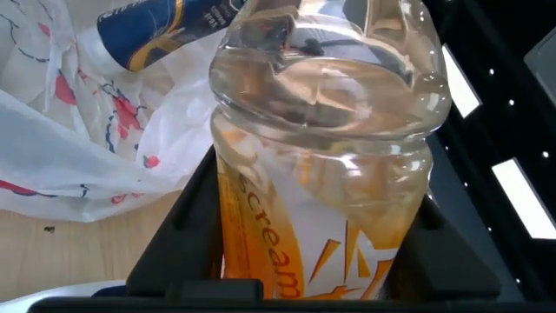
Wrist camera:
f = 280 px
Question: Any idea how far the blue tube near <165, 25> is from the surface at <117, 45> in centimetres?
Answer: 5.1

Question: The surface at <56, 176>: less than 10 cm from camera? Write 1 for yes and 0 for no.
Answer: 0

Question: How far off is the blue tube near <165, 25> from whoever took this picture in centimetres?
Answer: 25.4

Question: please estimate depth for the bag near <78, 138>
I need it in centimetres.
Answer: 17.4

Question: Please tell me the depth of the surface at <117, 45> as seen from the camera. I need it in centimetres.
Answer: 26.2

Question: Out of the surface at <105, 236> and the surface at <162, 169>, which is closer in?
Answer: surface at <105, 236>

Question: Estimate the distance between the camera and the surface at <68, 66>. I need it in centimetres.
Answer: 24.1

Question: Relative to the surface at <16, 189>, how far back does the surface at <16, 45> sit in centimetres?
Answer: 5.1

